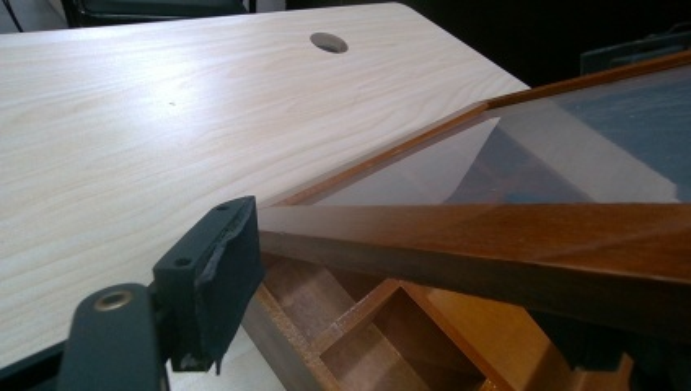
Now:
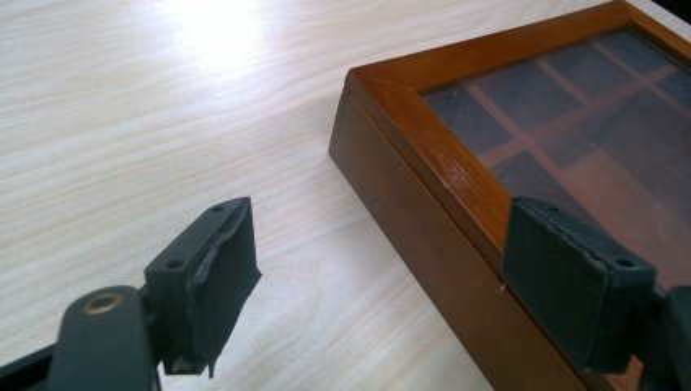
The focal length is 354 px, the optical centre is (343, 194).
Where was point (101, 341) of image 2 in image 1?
on the gripper
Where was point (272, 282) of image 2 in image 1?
out of view
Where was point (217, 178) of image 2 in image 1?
hidden
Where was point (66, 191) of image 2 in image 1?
out of view
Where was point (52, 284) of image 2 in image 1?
out of view
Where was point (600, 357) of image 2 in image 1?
on the gripper
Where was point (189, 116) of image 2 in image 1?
[83, 244]
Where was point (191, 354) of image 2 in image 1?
on the gripper
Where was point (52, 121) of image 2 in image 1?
out of view
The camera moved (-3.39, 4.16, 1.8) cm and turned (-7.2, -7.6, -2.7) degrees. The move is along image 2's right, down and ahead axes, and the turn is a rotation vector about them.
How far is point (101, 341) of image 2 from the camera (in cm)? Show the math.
Match in image 1: it moves with the camera, so can't triangulate
Depth by eye ≈ 5.2 cm
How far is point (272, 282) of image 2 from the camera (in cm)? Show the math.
Match in image 1: out of view, so can't triangulate
Depth by eye ≈ 16.3 cm
